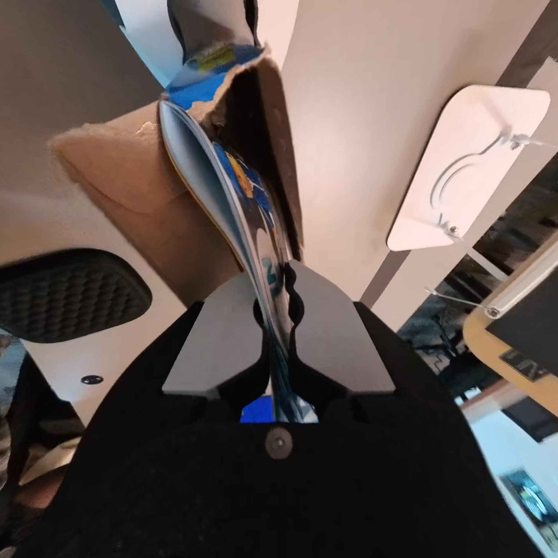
Query: the camera and point (280, 203) more than 2 in apart? Answer in JSON.
Result: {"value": true}
Query: How far is point (87, 42) from where the picture was taken (inches)? Answer in JSON.
Result: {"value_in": 7.1}
Query: Okay, the box @ (145, 181) versus point (384, 0): which one's closer to the camera? Answer in JSON.
Result: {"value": "box @ (145, 181)"}
Query: Estimate the camera's range to point (157, 345). Answer in inches. Answer in JSON.
Result: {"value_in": 3.0}
Query: Which object has the greater depth, point (337, 157) or point (221, 200)? Answer in JSON.
Result: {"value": "point (337, 157)"}
Query: Estimate the camera's range to point (457, 427). Answer in inches. Answer in JSON.
Result: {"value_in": 2.2}
Query: How far is the box @ (145, 181) away from point (280, 203) (inches)? Answer in JSON.
Result: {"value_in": 2.9}
